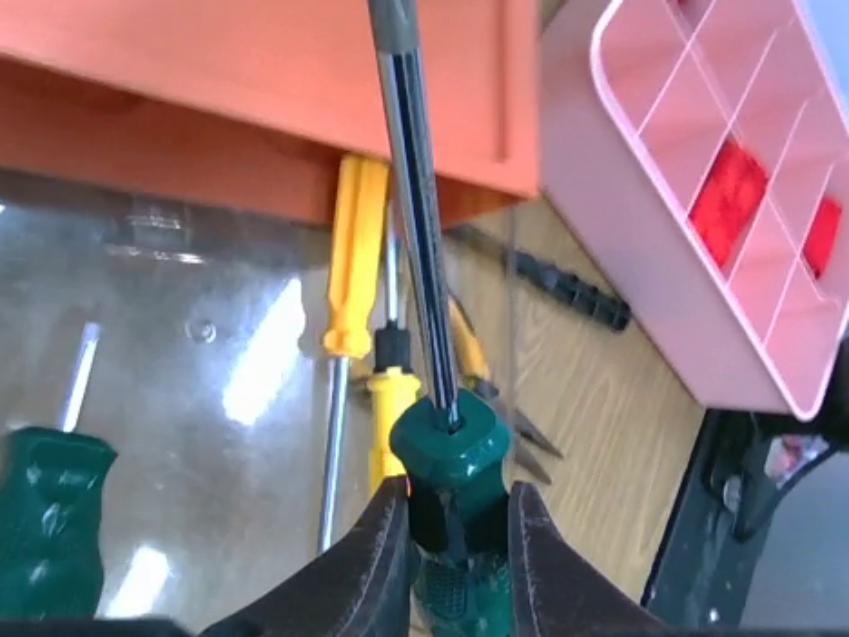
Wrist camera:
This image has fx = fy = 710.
With y growing downward, would a filter keeping objects whose y is greater than the y of the green-handled screwdriver at column 452, row 460 keep the yellow-handled screwdriver at column 352, row 233?
Answer: no
If the photo were rotated 90 degrees clockwise, which would be further right: the yellow-handled screwdriver at column 352, row 233 or the green-handled screwdriver at column 452, row 460?
Answer: the yellow-handled screwdriver
If both were the same real size, which would look bigger in the photo: the green-handled screwdriver at column 452, row 460 or the yellow-handled screwdriver at column 352, row 233?
Answer: the green-handled screwdriver
A rope from the camera is just long enough to reach the yellow-handled screwdriver at column 352, row 233. Would it reach the green-handled screwdriver at column 452, row 460 too?
Answer: yes
